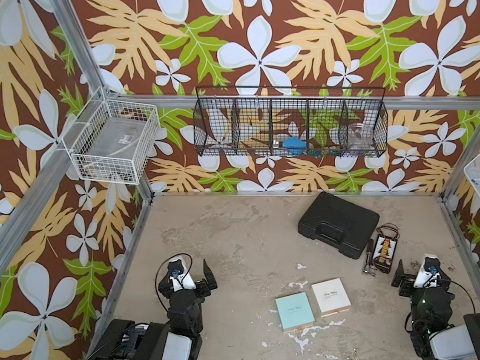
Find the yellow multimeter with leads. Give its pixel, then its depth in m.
(388, 233), 1.111 m
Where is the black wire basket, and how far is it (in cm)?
(258, 122), 99.4 cm
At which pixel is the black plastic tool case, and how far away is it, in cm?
(346, 226), 106.3 cm
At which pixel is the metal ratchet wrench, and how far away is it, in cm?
(369, 269), 100.3 cm
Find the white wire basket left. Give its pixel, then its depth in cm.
(111, 142), 86.3 cm
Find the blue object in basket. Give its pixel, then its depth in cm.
(294, 145), 95.6 cm
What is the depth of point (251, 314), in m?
0.926
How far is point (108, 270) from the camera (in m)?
1.014
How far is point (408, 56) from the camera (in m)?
0.861
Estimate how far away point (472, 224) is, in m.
1.120
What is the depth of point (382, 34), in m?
0.816
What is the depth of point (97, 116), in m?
0.877
